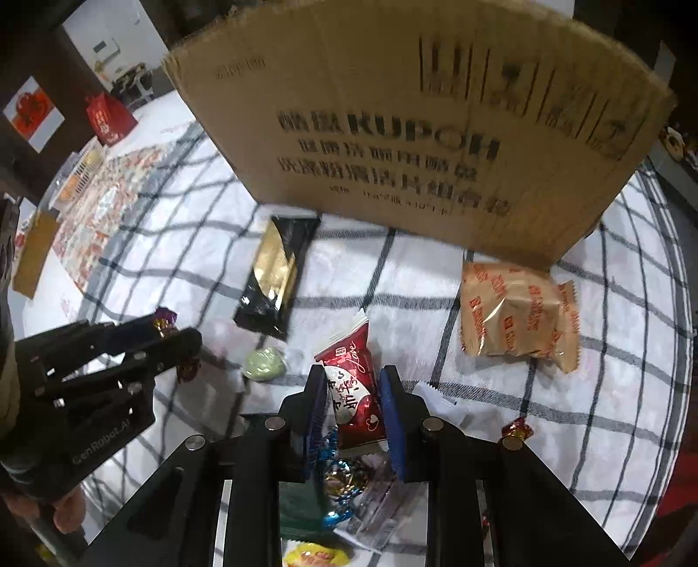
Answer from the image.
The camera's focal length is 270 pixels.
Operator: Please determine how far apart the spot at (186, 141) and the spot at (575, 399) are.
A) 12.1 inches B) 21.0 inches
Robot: B
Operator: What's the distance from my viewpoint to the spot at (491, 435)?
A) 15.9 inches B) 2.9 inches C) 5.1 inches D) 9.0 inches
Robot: C
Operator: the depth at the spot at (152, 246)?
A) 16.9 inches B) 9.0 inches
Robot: B
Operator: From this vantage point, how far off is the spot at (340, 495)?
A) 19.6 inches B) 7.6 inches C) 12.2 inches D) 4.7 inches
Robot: D
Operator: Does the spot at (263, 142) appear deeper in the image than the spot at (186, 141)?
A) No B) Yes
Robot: A
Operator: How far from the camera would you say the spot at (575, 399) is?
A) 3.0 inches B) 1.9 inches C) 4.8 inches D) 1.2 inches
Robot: C
